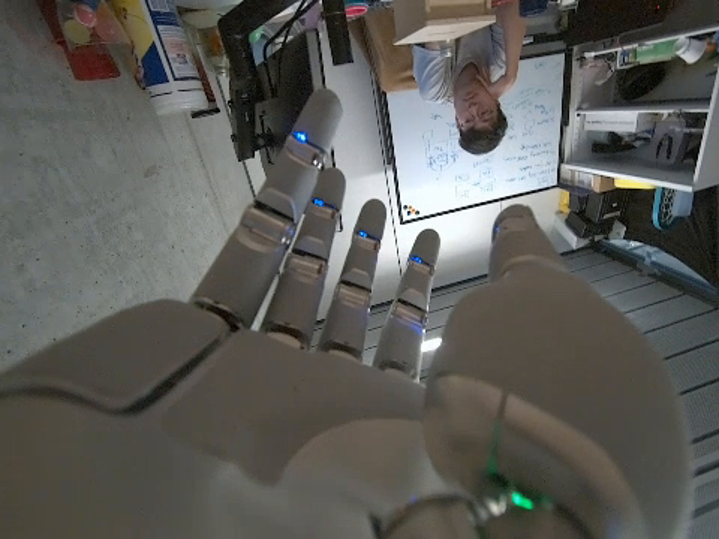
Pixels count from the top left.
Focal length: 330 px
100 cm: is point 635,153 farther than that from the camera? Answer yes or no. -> Yes
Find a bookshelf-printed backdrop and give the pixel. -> Bookshelf-printed backdrop not found
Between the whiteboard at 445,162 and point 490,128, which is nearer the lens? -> Point 490,128
